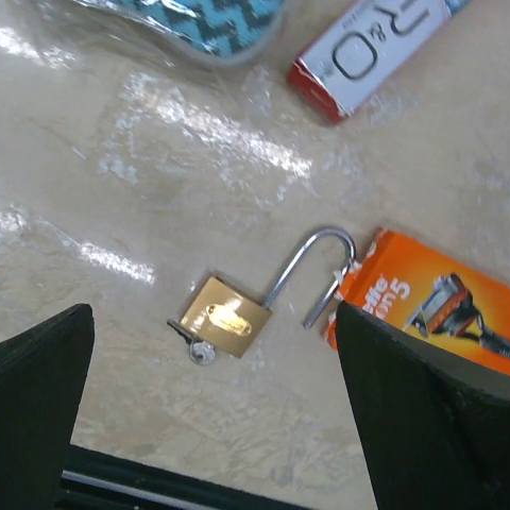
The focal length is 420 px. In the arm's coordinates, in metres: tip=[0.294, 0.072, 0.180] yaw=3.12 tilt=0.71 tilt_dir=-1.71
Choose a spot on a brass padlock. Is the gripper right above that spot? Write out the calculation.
Brass padlock: pixel (222, 319)
Going straight down, the gripper lands at: (193, 248)
Gap right in the image ≈ 0.020 m
Gap up in the image ≈ -0.053 m
Image right, in the arm's axes = (cos(yaw), sin(yaw)) = (cos(3.12), sin(3.12)) = (-1.000, 0.022)
Image up, in the arm's axes = (-sin(yaw), cos(yaw)) = (-0.022, -1.000)
Move = gap right · image right + gap up · image up = 0.020 · (-1.000, 0.022) + (-0.053) · (-0.022, -1.000) = (-0.019, 0.053) m
Goal = tip + move = (0.294, 0.072) + (-0.019, 0.053) = (0.275, 0.125) m
Distance to move = √((-0.019)² + 0.053²) = 0.056 m
Lined up (within 0.02 m)? 0.056 ≥ 0.02, so no
